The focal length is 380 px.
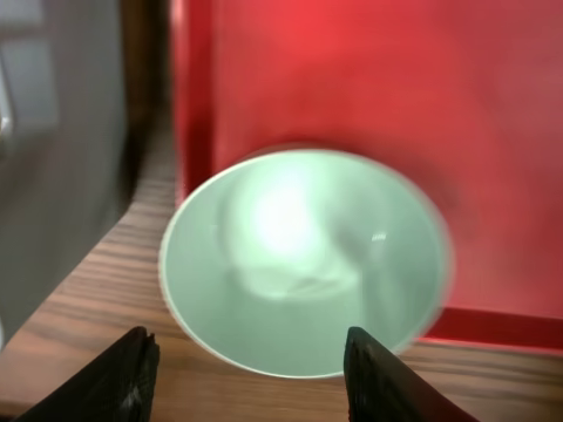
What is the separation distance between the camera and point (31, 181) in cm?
10.9

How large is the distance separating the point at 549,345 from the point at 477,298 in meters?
0.045

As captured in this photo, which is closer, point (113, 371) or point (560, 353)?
point (113, 371)

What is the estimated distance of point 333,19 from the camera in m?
0.153

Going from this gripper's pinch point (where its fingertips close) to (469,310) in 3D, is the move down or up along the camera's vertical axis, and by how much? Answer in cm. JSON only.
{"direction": "down", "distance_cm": 2.3}

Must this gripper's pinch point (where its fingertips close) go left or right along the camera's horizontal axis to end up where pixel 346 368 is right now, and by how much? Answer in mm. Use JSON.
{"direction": "right", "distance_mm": 25}

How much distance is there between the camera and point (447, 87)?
0.547 ft

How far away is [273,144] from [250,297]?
85 mm

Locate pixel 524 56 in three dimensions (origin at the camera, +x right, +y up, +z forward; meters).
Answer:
(0.098, 0.062, 0.161)

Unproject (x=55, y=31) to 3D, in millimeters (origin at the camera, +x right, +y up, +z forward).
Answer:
(-69, 55, 111)

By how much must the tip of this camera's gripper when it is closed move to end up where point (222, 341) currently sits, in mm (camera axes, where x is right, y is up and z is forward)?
(-20, -30, 89)

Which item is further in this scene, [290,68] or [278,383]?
[278,383]

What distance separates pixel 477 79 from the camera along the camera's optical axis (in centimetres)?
16.5

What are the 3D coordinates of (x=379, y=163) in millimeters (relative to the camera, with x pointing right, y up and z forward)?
(46, 22, 184)

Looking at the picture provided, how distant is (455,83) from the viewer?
16.6 centimetres

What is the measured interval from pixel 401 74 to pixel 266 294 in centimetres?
13.0

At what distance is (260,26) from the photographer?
0.154 m

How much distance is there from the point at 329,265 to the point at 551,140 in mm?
117

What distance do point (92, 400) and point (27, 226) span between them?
0.074m

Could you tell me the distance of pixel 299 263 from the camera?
0.689ft

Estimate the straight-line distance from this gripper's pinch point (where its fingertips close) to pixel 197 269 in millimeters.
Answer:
91

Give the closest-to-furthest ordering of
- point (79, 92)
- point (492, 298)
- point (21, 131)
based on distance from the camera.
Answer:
1. point (21, 131)
2. point (79, 92)
3. point (492, 298)

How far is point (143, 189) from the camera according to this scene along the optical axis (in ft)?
0.632

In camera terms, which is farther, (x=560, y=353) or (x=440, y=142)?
(x=560, y=353)

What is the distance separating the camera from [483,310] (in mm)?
228

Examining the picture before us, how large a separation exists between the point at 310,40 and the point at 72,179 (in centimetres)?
10.9

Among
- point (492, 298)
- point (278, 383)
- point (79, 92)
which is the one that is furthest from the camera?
point (278, 383)
